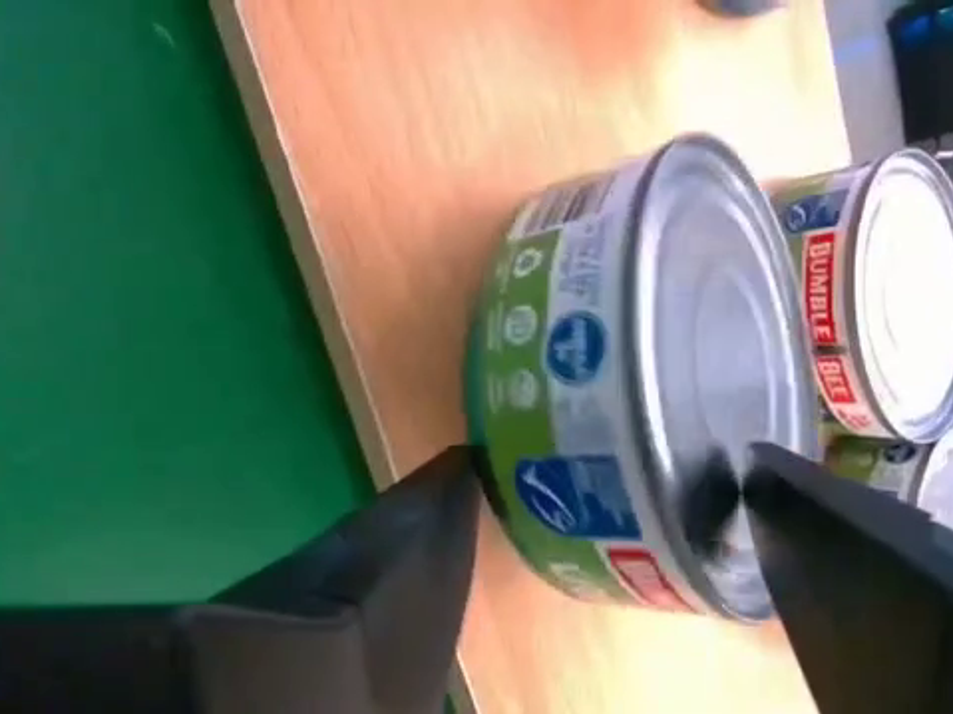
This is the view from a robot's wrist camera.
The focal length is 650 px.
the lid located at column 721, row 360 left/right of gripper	right
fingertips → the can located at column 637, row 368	2.5 cm
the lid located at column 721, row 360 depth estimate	11.0 cm
